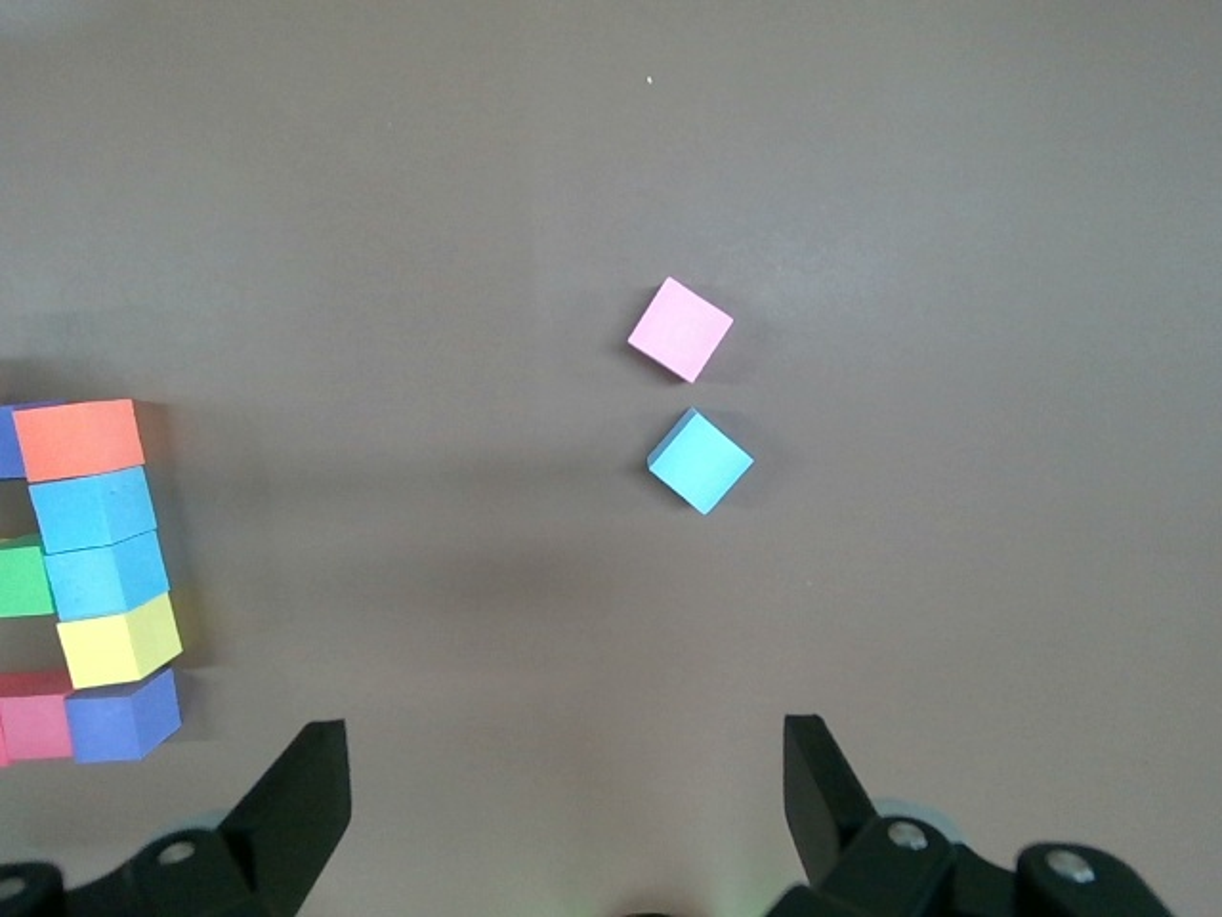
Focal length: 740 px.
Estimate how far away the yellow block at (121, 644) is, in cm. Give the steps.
Physical span ≈ 5.8 cm
Edges: (114, 616), (132, 681)
Span in pixels = √((132 - 114)² + (681 - 616)²) = 67 px
Depth = focal length × physical span / span in pixels = 740 × 5.8 / 67 = 64.1 cm
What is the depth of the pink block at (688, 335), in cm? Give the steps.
Physical span ≈ 6.0 cm
Edges: (648, 309), (712, 351)
Span in pixels = √((712 - 648)² + (351 - 309)²) = 77 px
Depth = focal length × physical span / span in pixels = 740 × 6.0 / 77 = 57.7 cm
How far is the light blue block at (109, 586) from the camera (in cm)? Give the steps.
Physical span ≈ 5.7 cm
Edges: (101, 548), (116, 614)
Span in pixels = √((116 - 101)² + (614 - 548)²) = 68 px
Depth = focal length × physical span / span in pixels = 740 × 5.7 / 68 = 62.0 cm
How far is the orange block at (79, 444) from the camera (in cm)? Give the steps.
Physical span ≈ 5.9 cm
Edges: (74, 403), (84, 475)
Span in pixels = √((84 - 74)² + (475 - 403)²) = 73 px
Depth = focal length × physical span / span in pixels = 740 × 5.9 / 73 = 59.8 cm
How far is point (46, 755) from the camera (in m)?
0.647
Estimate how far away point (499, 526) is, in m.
0.665
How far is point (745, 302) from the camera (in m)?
0.627
